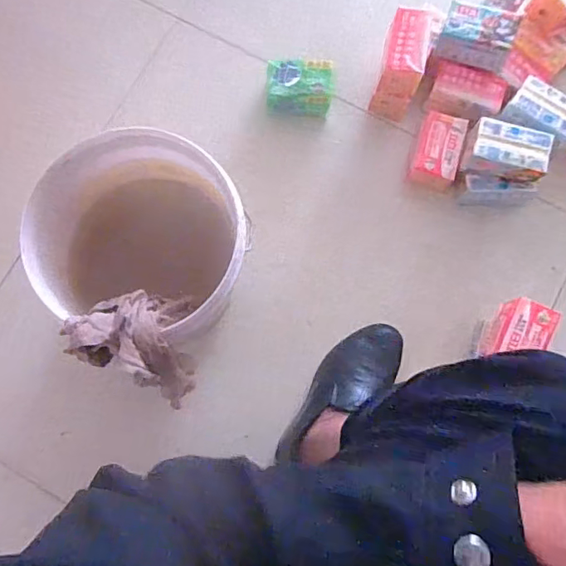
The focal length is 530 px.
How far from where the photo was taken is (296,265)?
93.0 cm

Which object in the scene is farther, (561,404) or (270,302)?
(270,302)

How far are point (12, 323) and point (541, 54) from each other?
97.6cm

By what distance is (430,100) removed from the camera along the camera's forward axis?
881 millimetres

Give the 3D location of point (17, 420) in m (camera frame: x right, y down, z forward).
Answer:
(-0.430, 0.223, 0.823)

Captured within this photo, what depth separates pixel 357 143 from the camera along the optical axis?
924 mm

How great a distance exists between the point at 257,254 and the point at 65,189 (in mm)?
358

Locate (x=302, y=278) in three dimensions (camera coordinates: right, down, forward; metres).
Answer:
(0.033, -0.008, 0.932)

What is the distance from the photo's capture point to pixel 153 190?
0.754 m

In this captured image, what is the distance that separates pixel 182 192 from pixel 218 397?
33.0 centimetres

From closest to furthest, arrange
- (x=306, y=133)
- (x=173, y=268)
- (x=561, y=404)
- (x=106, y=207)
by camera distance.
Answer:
(x=561, y=404), (x=106, y=207), (x=173, y=268), (x=306, y=133)

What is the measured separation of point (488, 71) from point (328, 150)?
10.90 inches

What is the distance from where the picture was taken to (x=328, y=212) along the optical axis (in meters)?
0.938

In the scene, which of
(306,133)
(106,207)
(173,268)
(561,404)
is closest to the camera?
(561,404)

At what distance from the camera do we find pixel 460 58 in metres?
0.853

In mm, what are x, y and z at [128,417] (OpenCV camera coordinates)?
(-244, 211, 813)

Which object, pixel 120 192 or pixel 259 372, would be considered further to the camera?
pixel 259 372

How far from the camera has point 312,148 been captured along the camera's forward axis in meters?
0.916

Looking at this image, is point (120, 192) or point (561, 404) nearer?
point (561, 404)

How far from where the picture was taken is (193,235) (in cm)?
83.0

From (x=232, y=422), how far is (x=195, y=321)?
30.5 centimetres

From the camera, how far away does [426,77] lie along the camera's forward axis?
883 millimetres

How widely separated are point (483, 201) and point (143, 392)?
63.4 centimetres
